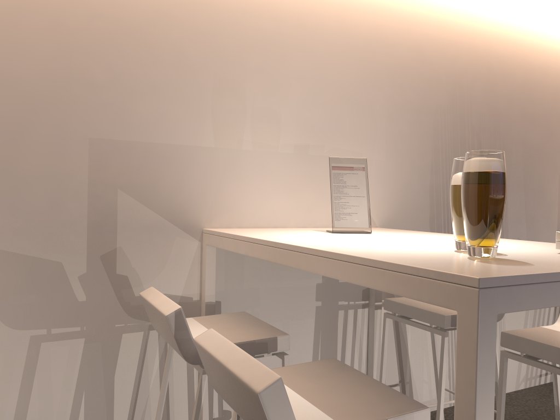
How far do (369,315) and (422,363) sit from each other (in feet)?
1.68

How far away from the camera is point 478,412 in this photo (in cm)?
86

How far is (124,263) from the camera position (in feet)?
6.65

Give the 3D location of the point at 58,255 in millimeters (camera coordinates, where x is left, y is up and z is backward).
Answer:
(870, -180, -1907)

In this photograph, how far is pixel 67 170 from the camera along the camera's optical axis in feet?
6.28

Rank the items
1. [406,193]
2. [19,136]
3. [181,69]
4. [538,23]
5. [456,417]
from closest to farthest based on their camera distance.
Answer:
[456,417] → [19,136] → [181,69] → [406,193] → [538,23]

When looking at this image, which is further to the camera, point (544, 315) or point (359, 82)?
point (544, 315)

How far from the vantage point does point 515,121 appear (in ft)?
10.3

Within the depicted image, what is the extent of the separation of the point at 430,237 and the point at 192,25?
137cm

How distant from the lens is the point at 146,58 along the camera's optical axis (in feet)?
6.72

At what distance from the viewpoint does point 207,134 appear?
2.18 m

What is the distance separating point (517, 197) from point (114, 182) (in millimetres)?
2535

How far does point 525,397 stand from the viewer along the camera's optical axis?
3.11m

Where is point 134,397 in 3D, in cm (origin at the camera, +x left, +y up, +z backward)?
(62, -80, -206)

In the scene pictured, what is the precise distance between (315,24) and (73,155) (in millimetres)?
1324

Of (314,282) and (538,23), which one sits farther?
(538,23)

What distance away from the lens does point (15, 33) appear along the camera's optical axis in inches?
71.7

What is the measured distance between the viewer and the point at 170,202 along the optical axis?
2111 mm

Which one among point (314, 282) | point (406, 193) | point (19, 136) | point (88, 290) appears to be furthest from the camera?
point (406, 193)

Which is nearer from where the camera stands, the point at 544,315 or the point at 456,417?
the point at 456,417

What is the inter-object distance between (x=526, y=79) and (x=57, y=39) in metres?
2.82

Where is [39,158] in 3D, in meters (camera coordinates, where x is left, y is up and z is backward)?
(0.93, 0.20, -1.87)

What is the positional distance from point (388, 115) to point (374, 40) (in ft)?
1.34
